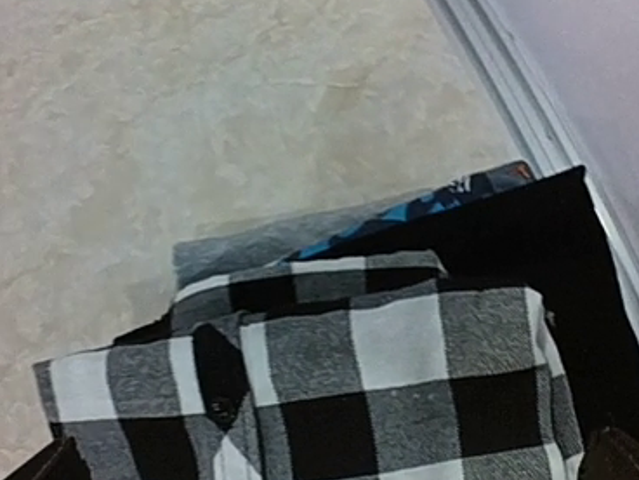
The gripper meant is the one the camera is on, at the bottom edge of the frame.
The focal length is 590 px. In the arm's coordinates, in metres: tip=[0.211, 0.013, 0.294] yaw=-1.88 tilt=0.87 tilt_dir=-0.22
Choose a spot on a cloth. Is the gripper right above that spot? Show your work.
Cloth: at (367, 428)
Spot straight below the gripper: (375, 448)
Gap right in the image ≈ -0.003 m
Gap up in the image ≈ 0.009 m
Image right, in the arm's axes = (cos(yaw), sin(yaw)) = (cos(-1.88), sin(-1.88)) = (-0.304, -0.953)
Image up, in the arm's axes = (-sin(yaw), cos(yaw)) = (0.953, -0.304)
Move = gap right × image right + gap up × image up = -0.003 × (-0.304, -0.953) + 0.009 × (0.953, -0.304) = (0.009, 0.000) m
New position = tip + move = (0.211, 0.013) + (0.009, 0.000) = (0.220, 0.013) m
Length of the move = √(0.009² + 0.000²) = 0.009 m
Lined up (within 0.02 m)? 0.009 < 0.02, so yes
